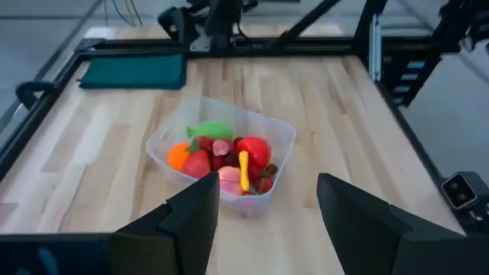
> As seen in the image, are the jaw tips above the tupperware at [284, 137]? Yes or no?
No
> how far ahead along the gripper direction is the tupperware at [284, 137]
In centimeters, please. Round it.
36
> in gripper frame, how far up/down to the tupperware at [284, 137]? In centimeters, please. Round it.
down 10
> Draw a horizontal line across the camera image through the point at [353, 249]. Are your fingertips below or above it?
Above
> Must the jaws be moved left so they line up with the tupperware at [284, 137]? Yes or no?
No
